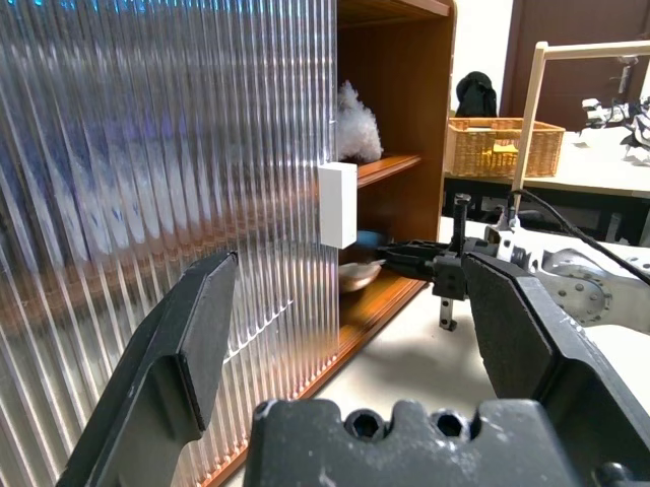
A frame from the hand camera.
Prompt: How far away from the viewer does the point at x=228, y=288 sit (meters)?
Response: 0.102 meters.

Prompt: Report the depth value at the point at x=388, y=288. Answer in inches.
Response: 18.6 inches.

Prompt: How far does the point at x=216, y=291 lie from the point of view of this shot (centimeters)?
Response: 9.2 centimeters.

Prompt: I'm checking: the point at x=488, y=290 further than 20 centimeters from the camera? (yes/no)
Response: No.

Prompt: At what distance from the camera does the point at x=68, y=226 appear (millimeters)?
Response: 155 millimeters.

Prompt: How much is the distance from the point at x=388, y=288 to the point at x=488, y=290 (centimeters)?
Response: 38.1 centimeters.

